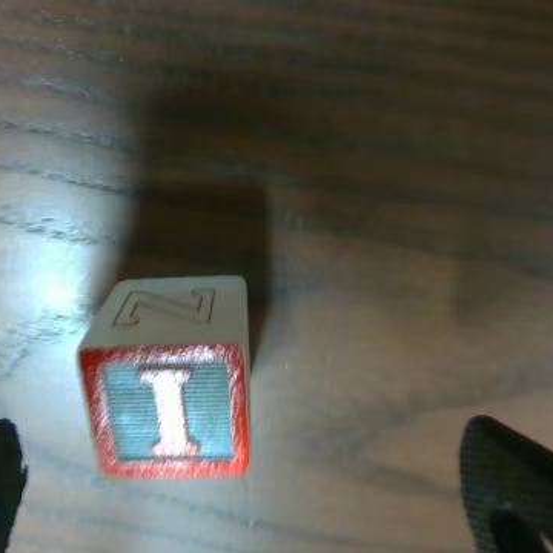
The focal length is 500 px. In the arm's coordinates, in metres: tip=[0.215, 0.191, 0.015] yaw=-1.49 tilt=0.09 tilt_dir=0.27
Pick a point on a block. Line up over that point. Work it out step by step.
Block: pixel (165, 346)
Going straight down, the gripper lands at: (232, 457)
Offset right in the image ~ -0.012 m
Offset up in the image ~ 0.025 m
Image right, in the arm's axes = (cos(yaw), sin(yaw)) = (cos(-1.49), sin(-1.49)) = (0.081, -0.997)
Image up, in the arm's axes = (-sin(yaw), cos(yaw)) = (0.997, 0.081)
Move = offset right * image right + offset up * image up = -0.012 * (0.081, -0.997) + 0.025 * (0.997, 0.081) = (0.024, 0.014) m
Goal = tip + move = (0.215, 0.191) + (0.024, 0.014) = (0.239, 0.205) m
Distance to move = sqrt(0.024**2 + 0.014**2) = 0.028 m
Lined up before moving (within 0.02 m)? 0.028 >= 0.02, so no
